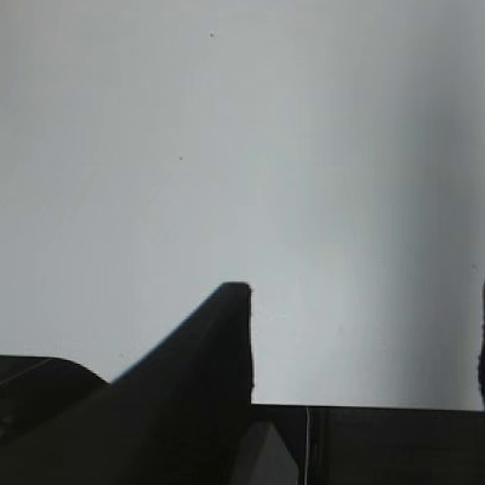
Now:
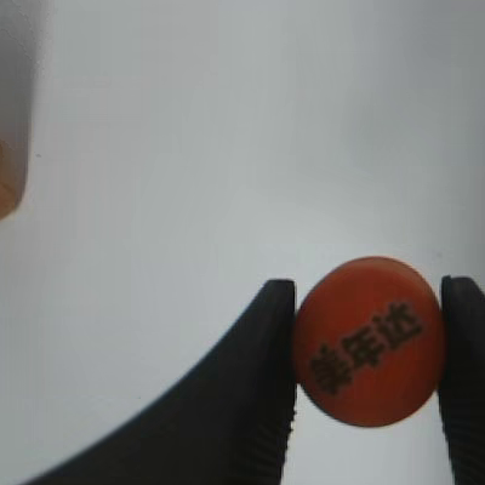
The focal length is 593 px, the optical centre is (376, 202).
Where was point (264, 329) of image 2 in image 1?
on the gripper
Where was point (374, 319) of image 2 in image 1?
out of view
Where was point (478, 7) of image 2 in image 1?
out of view
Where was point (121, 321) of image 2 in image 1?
[88, 64]
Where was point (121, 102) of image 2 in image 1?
out of view
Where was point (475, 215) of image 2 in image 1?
out of view
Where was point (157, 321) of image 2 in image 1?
[116, 63]
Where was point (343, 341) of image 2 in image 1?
moved
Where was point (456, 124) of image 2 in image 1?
out of view
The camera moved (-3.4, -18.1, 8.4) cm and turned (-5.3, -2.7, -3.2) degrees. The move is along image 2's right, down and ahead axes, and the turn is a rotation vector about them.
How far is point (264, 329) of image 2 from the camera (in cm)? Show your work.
Match in image 1: it moves with the camera, so can't triangulate
Estimated depth ≈ 9.6 cm
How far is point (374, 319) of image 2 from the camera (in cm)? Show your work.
Match in image 1: out of view, so can't triangulate
Estimated depth ≈ 10.5 cm
